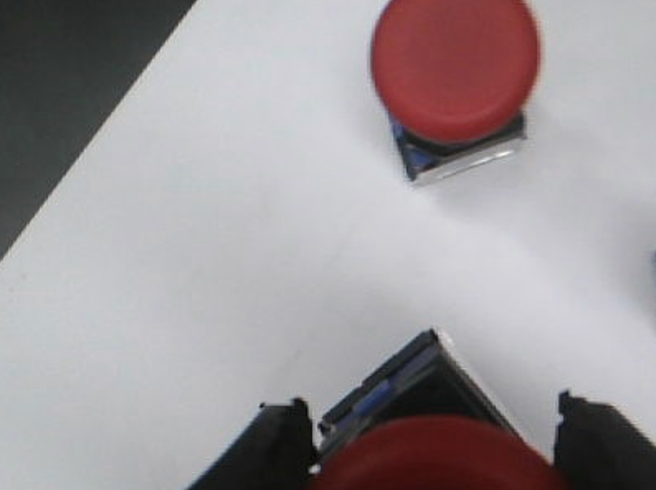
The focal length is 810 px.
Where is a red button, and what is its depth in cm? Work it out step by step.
Pixel: (456, 42)
Opposite edges: (372, 56), (539, 56)
Span in pixels = 539 − 372 = 167 px
Real span ≈ 3.6 cm
Depth = focal length × real span / span in pixels = 810 × 3.6 / 167 = 17.5 cm
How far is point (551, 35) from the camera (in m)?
0.25
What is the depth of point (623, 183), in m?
0.25
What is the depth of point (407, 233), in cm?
25.1
